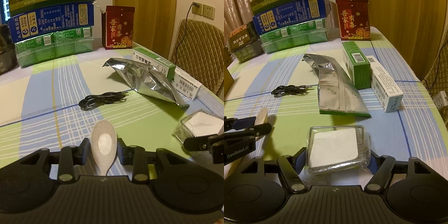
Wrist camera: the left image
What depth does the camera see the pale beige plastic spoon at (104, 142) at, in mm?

153 millimetres.

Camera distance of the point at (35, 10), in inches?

Close to 9.3 inches.

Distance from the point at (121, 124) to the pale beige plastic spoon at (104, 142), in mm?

I'd say 54 millimetres.

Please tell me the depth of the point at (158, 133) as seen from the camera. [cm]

Looks like 18.6 centimetres.

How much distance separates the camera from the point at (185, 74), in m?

Close to 0.251 metres.

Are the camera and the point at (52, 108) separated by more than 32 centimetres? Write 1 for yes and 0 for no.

0

